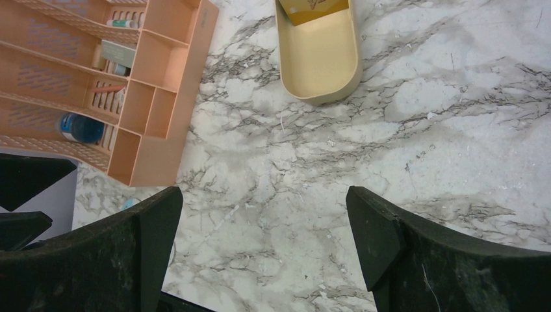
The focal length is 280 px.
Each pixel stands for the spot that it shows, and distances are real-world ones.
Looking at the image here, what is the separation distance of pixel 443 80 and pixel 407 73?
0.136ft

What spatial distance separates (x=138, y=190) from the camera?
552 millimetres

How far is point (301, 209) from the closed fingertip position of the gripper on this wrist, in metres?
0.253

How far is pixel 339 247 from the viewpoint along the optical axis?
14.40 inches

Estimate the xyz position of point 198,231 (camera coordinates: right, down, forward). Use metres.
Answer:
(-0.134, 0.125, 0.476)

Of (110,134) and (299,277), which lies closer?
(299,277)

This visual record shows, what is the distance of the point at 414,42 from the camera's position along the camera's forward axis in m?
0.340

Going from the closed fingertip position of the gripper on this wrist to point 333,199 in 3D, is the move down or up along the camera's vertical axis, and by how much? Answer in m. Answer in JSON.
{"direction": "down", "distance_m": 0.037}

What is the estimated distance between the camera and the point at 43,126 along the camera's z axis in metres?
0.557

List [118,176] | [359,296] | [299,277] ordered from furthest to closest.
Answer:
[118,176], [299,277], [359,296]

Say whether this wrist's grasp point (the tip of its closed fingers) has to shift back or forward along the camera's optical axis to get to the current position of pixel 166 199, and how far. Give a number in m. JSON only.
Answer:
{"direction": "back", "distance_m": 0.022}

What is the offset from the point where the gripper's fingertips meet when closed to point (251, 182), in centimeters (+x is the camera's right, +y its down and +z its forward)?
(-3.3, 1.9, 28.4)

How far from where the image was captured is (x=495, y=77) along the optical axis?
30.0 cm

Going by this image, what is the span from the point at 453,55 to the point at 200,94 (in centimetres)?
38.0

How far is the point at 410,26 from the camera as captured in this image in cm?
34.3

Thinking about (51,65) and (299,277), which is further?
(51,65)

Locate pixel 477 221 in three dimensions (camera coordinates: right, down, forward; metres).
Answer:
(0.215, 0.068, 0.300)

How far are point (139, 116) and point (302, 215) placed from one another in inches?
12.49

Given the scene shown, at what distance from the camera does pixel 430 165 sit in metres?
0.324

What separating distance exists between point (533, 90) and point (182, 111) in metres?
0.467

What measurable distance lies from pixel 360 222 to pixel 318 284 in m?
0.281

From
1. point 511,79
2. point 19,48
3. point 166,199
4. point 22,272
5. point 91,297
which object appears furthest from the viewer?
point 19,48

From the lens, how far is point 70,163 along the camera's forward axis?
279 millimetres

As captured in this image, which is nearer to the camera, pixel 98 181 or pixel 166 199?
pixel 166 199

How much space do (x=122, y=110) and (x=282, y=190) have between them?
28.5cm

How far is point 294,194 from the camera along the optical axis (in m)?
0.400

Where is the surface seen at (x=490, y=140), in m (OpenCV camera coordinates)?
(0.228, -0.019, 0.299)
